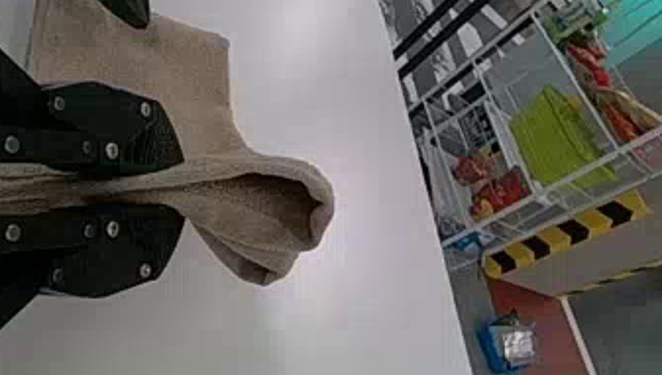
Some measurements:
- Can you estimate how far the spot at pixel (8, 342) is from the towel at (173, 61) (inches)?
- The distance is about 10.9 in.
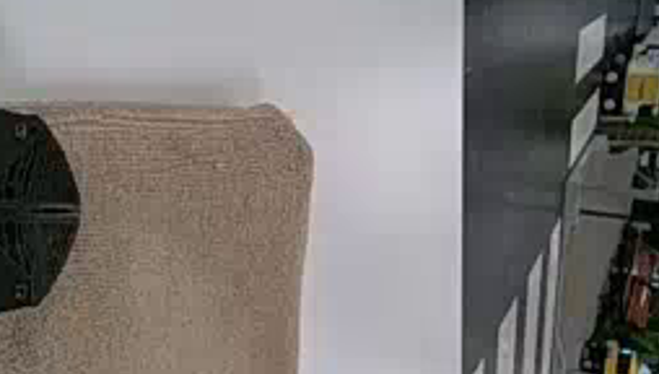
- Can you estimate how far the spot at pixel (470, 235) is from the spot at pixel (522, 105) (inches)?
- The distance is about 50.3 in.
